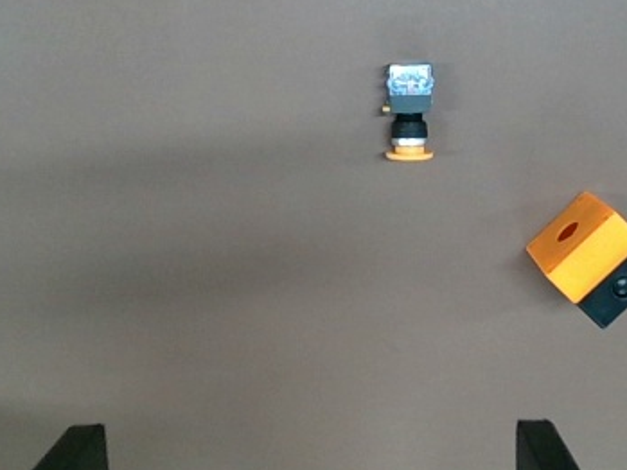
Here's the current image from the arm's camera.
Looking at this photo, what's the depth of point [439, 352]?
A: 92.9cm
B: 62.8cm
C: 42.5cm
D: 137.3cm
B
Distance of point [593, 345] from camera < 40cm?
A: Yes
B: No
B
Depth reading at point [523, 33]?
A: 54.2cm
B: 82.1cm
A
